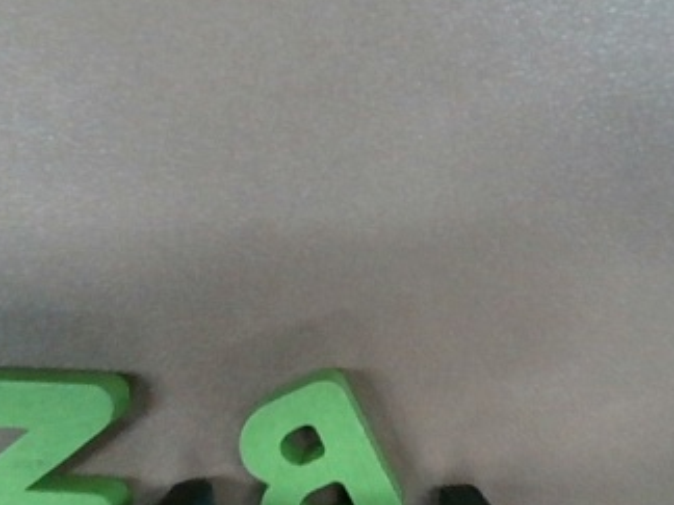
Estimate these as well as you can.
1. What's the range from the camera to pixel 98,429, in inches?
5.8 in
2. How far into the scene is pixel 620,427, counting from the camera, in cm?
14.6 cm
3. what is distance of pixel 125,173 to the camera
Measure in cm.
14.9 cm
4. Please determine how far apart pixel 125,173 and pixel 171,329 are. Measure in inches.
1.2 in
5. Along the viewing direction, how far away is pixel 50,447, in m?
0.149 m
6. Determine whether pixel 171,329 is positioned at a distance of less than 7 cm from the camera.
no
